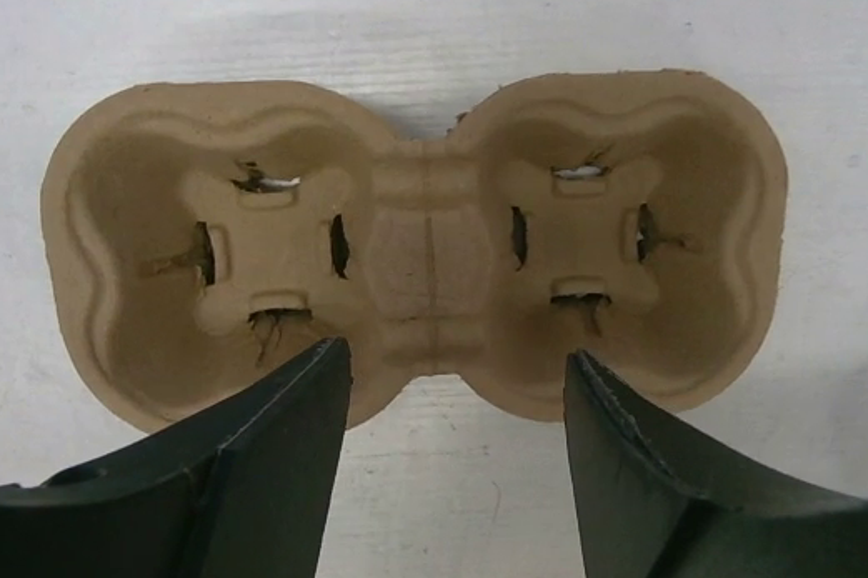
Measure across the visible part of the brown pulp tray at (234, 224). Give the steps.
Actual span ≈ 21.7 cm
Opposite edges: (48, 260), (781, 240)
Apparent span = √((781 - 48)² + (260 - 240)²) = 733 px
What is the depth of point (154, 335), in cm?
20.8
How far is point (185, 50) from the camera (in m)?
0.241
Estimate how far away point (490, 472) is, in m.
0.281
